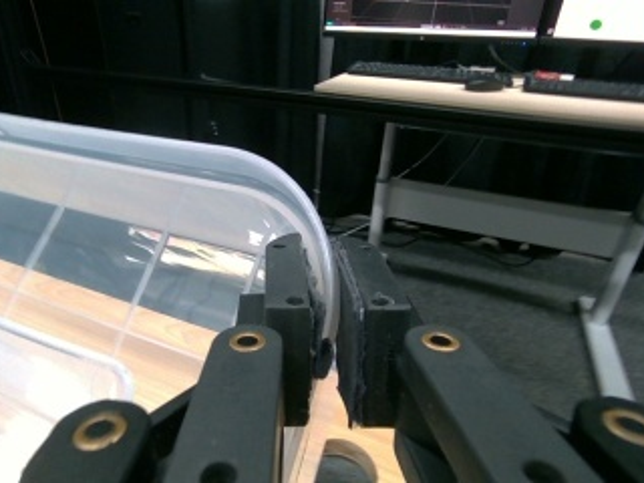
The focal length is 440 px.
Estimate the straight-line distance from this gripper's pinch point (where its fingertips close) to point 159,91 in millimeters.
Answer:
1131

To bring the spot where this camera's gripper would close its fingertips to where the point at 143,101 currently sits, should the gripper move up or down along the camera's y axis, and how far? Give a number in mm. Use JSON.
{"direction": "up", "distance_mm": 440}

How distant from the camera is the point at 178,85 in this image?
106.7 cm

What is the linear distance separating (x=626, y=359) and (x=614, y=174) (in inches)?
26.79

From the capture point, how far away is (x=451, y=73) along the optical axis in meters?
1.228

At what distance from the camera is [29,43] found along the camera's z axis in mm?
1123

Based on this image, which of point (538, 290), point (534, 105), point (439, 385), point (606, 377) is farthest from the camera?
point (538, 290)

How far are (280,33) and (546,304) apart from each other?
4.952 ft

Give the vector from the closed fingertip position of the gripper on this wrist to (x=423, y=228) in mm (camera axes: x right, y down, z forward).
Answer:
(454, -66, 1917)

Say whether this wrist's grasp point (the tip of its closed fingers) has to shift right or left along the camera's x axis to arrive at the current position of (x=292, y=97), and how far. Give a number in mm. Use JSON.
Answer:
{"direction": "left", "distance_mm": 65}

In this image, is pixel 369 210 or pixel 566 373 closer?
pixel 566 373

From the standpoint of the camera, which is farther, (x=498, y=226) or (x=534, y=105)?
(x=498, y=226)

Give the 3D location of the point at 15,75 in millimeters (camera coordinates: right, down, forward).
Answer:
(-841, -456, 1119)

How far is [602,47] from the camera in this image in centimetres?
123.0

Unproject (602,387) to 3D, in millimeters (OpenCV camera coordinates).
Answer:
(765, 400, 1266)

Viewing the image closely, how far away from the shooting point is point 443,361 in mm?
70

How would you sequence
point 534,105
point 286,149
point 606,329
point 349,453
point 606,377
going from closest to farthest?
point 349,453
point 534,105
point 606,377
point 606,329
point 286,149

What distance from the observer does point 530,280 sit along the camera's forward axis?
177.2 centimetres

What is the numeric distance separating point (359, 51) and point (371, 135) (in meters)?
0.370

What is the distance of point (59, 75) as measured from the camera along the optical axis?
3.761 feet

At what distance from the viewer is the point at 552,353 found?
141.2cm

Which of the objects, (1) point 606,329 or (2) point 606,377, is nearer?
(2) point 606,377

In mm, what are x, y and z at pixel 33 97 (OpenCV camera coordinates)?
(-825, -412, 1173)

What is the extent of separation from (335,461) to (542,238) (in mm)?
1424

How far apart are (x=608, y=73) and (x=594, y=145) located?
629 mm

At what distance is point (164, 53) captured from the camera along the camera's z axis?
1.301m
